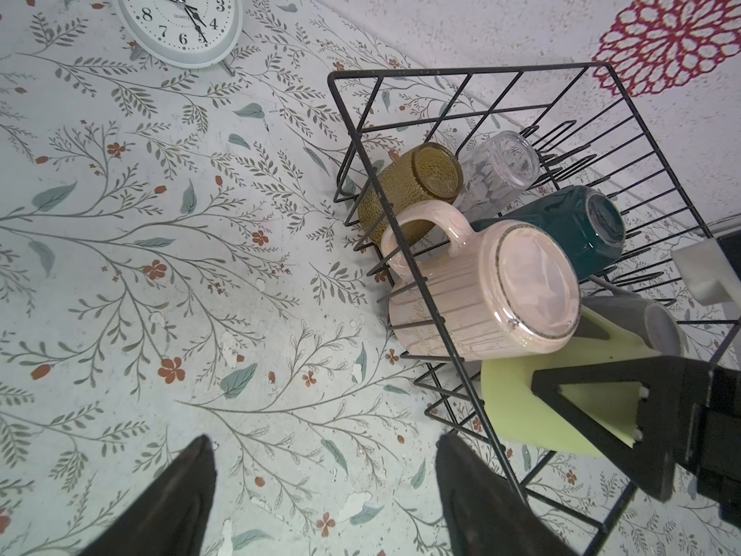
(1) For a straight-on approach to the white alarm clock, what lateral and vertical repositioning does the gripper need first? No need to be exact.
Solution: 12 cm left and 14 cm up.
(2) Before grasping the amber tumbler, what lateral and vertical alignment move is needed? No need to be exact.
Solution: 7 cm right and 4 cm up.
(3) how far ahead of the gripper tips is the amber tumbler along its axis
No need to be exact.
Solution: 18 cm.
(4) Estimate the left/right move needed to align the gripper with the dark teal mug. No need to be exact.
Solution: 19 cm right.
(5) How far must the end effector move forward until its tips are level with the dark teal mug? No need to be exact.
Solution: 17 cm.
